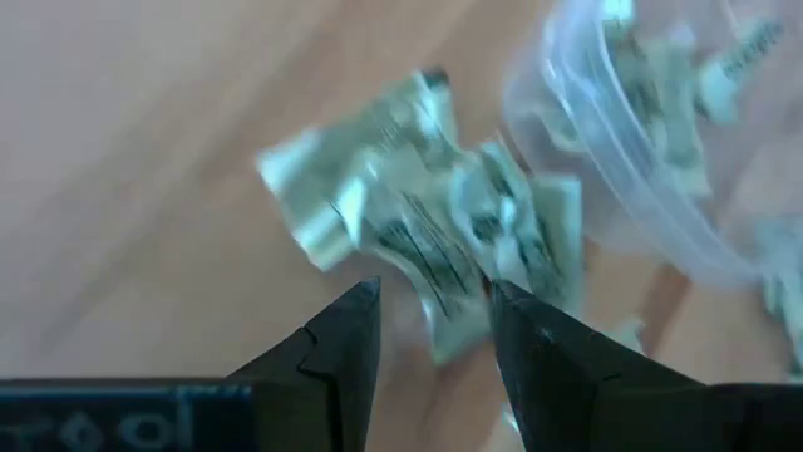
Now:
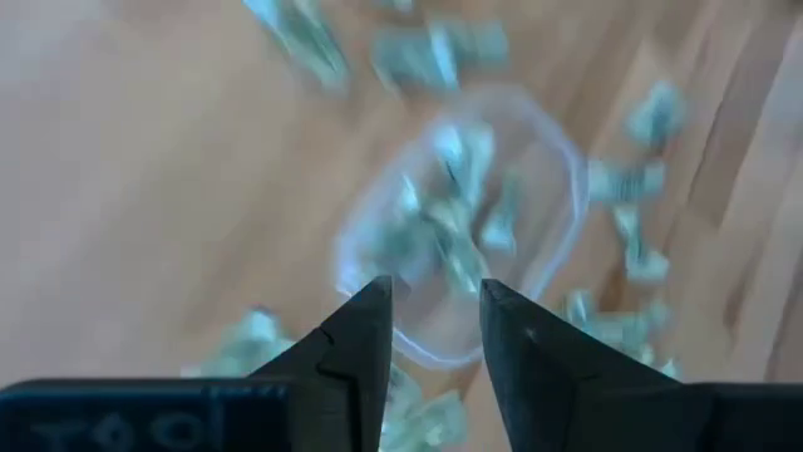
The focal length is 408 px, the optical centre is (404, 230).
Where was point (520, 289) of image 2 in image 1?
[730, 201]
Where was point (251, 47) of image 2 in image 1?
out of view
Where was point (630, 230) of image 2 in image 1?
out of view
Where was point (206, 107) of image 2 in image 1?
out of view
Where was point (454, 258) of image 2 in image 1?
[657, 131]
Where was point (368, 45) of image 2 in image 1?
out of view
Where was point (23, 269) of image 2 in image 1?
out of view
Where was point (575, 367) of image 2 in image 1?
on the gripper
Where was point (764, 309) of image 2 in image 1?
out of view
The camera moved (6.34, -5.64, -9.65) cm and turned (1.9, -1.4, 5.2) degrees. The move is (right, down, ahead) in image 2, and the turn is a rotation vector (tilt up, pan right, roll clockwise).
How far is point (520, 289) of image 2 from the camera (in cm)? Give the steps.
Match in image 1: (730, 201)
Lens distortion: small
Without the rotation = (730, 201) rotated by (-1.9, 1.4, -5.2) degrees = (742, 184)
Parallax in x = 742 − 520 = 222 px
Pixels from centre = 742 − 404 = 338 px
Depth = (focal length × move right − pixels from centre × move ahead) / parallax = (408 × 6.34 − 338 × (-9.65)) / 222 = (2586.72 − (-3261.7)) / 222 = 5848.42 / 222 = 26.3 cm
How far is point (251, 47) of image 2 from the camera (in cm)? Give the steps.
Match in image 1: out of view, so can't triangulate
Estimated depth ≈ 22.8 cm
